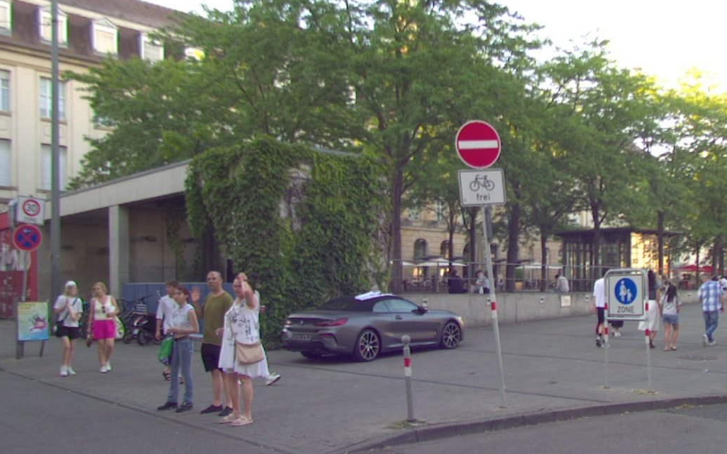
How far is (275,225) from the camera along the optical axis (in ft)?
58.6

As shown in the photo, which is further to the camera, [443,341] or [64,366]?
[443,341]

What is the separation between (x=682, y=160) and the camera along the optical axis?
33778 mm

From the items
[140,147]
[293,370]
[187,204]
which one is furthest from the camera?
[140,147]

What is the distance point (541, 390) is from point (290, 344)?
6.11 m

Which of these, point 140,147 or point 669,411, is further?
point 140,147

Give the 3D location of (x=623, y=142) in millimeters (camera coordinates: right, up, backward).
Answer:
(11530, 3651, -30550)

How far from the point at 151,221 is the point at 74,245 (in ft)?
28.2

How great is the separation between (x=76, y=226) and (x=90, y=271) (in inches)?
80.3

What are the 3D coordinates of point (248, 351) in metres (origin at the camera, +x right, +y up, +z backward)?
(-1.34, -1.45, -8.49)

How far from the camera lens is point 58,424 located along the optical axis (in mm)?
8906

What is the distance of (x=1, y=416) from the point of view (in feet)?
31.7

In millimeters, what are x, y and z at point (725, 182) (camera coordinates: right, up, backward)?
(20042, 2507, -37360)

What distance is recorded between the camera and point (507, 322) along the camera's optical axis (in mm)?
23227

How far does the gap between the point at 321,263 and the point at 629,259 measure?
3670 centimetres

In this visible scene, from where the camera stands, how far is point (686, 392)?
372 inches

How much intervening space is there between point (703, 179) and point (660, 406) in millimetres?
29412

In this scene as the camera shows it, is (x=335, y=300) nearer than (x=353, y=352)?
No

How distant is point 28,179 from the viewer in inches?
2037

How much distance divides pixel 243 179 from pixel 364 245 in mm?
3686

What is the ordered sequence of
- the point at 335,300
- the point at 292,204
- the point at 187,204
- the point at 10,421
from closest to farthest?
the point at 10,421, the point at 335,300, the point at 292,204, the point at 187,204

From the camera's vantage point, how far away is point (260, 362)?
8.55m

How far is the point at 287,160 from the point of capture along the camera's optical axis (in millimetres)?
18209
